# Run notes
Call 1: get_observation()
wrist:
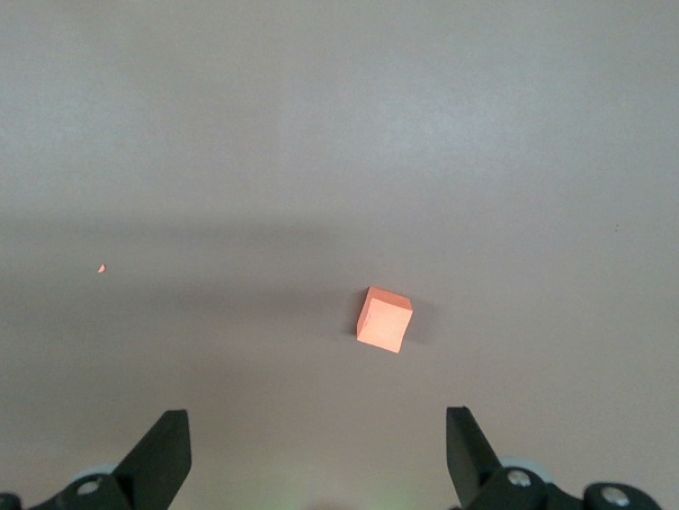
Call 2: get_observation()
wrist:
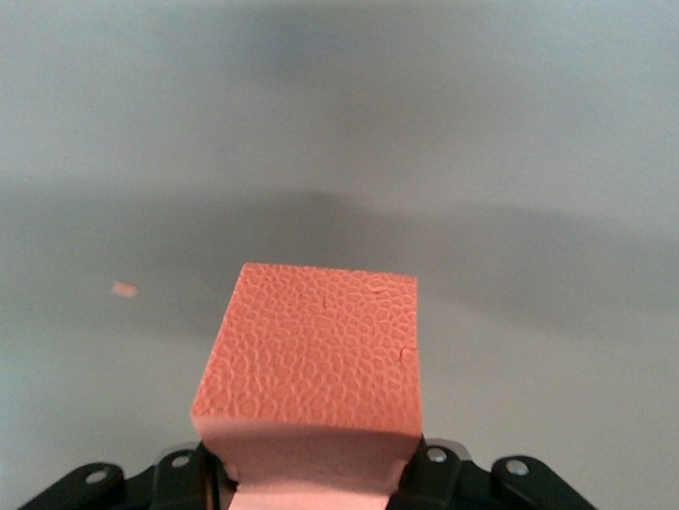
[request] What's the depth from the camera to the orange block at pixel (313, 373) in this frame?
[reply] 4.6 in
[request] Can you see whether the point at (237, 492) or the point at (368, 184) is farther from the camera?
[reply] The point at (368, 184)
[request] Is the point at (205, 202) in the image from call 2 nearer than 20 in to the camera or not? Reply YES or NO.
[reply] YES
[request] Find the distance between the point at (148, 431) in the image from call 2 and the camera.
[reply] 17.2 in
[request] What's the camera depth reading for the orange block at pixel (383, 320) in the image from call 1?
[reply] 22.6 in
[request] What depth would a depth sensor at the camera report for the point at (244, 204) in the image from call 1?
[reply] 24.3 in
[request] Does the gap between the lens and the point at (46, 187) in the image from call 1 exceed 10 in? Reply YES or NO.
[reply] YES
